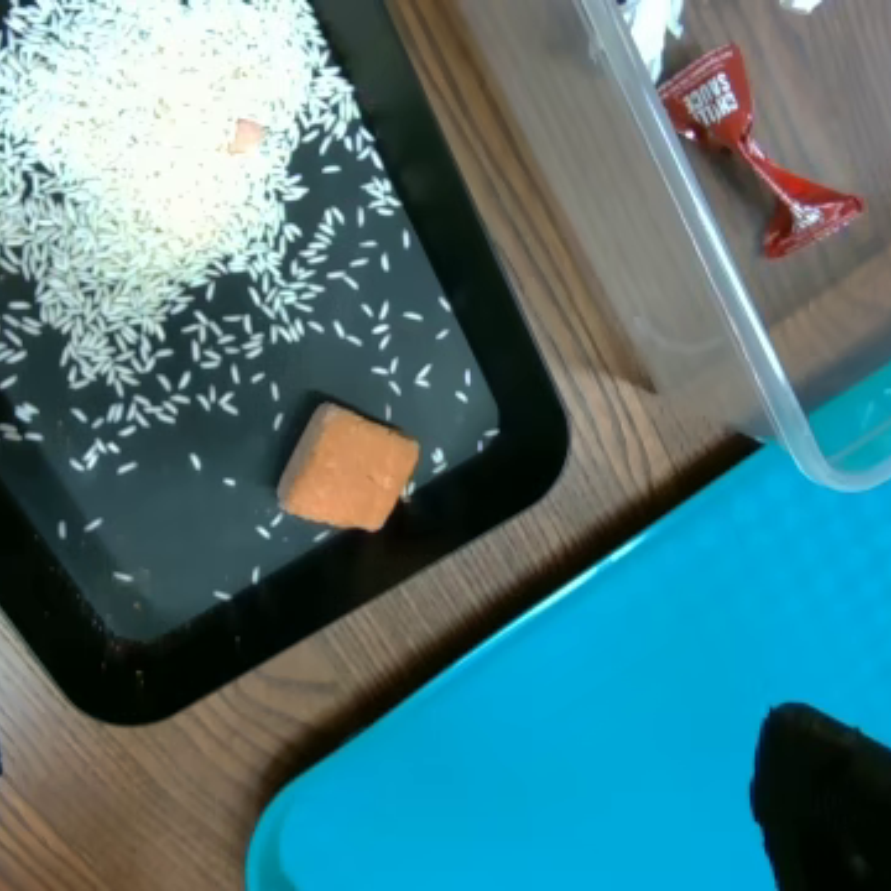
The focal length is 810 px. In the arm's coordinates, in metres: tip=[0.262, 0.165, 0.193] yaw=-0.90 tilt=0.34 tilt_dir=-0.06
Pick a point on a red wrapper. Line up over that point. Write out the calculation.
Red wrapper: pixel (706, 97)
Going straight down, the gripper lands at: (245, 430)
Offset right in the image ≈ 0.158 m
Offset up in the image ≈ 0.116 m
Image right, in the arm's axes = (cos(yaw), sin(yaw)) = (cos(-0.90), sin(-0.90)) = (0.622, -0.783)
Image up, in the arm's axes = (-sin(yaw), cos(yaw)) = (0.783, 0.622)
Move = offset right * image right + offset up * image up = 0.158 * (0.622, -0.783) + 0.116 * (0.783, 0.622) = (0.189, -0.052) m
Target = tip + move = (0.262, 0.165) + (0.189, -0.052) = (0.451, 0.113) m
Length of the move = sqrt(0.189^2 + (-0.052)^2) = 0.196 m
Lined up already (within 0.02 m)? 0.196 >= 0.02, so no
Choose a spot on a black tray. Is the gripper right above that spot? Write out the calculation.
Black tray: pixel (122, 619)
Going straight down, the gripper lands at: (245, 430)
Offset right in the image ≈ -0.045 m
Offset up in the image ≈ -0.069 m
Image right, in the arm's axes = (cos(yaw), sin(yaw)) = (cos(-0.90), sin(-0.90)) = (0.622, -0.783)
Image up, in the arm's axes = (-sin(yaw), cos(yaw)) = (0.783, 0.622)
Move = offset right * image right + offset up * image up = -0.045 * (0.622, -0.783) + (-0.069) * (0.783, 0.622) = (-0.082, -0.008) m
Target = tip + move = (0.262, 0.165) + (-0.082, -0.008) = (0.180, 0.157) m
Length of the move = sqrt((-0.082)^2 + (-0.008)^2) = 0.082 m
Lined up (within 0.02 m)? 0.082 >= 0.02, so no
